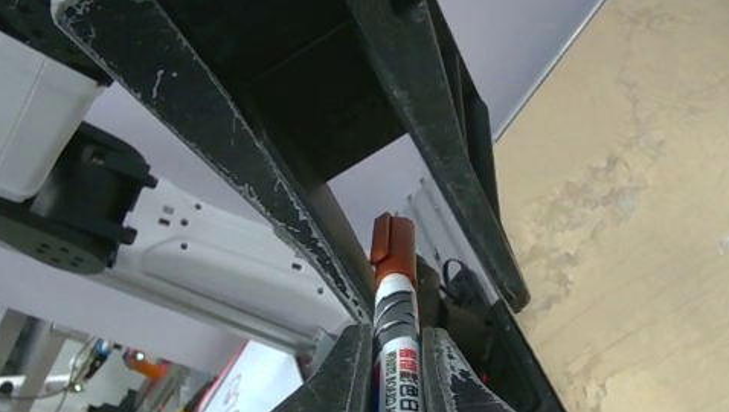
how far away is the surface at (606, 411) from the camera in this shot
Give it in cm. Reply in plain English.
Seen from the camera, the surface at (606, 411) lies at a depth of 48.3 centimetres.
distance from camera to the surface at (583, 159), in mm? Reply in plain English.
The surface at (583, 159) appears at a camera distance of 630 millimetres.
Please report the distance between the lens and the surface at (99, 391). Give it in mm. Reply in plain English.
The camera is separated from the surface at (99, 391) by 1622 millimetres.
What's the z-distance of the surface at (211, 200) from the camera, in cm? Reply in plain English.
The distance between the lens and the surface at (211, 200) is 82.1 centimetres.
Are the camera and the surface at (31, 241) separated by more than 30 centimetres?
Yes.
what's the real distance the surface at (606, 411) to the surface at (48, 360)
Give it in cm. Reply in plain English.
distance from the surface at (606, 411) to the surface at (48, 360) is roughly 118.1 centimetres
